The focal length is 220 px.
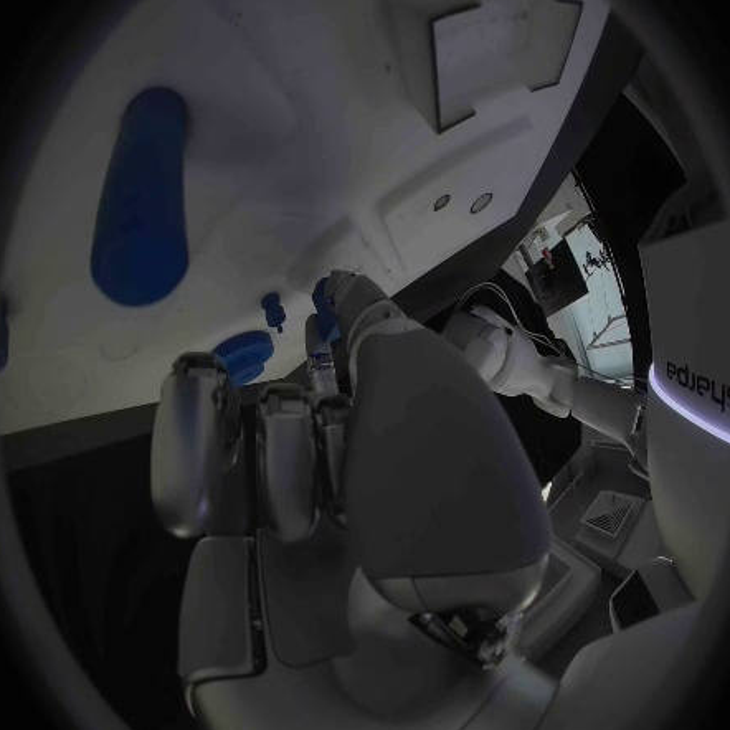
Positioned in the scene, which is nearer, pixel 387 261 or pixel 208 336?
pixel 208 336

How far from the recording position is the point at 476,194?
0.135 m

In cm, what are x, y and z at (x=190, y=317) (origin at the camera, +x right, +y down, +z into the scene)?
(-10.4, -2.3, 10.7)

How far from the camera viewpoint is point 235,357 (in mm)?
160

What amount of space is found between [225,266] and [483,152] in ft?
0.501

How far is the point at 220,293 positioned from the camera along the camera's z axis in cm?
10.8

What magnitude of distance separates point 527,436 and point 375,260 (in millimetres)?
1369

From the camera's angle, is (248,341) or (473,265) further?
(473,265)

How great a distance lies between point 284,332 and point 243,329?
52 mm

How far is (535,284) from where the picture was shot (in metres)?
1.247

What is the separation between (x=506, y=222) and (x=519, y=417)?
1.183 meters

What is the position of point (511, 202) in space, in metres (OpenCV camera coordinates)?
(0.152, -0.137, 0.178)

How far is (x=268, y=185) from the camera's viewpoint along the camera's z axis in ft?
0.234

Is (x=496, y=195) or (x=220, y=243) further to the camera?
(x=496, y=195)

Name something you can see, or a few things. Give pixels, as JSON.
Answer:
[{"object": "task board", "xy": [276, 75]}]

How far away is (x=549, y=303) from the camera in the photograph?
1.212 m

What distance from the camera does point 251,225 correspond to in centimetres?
8.4

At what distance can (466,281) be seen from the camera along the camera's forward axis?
1.457 ft
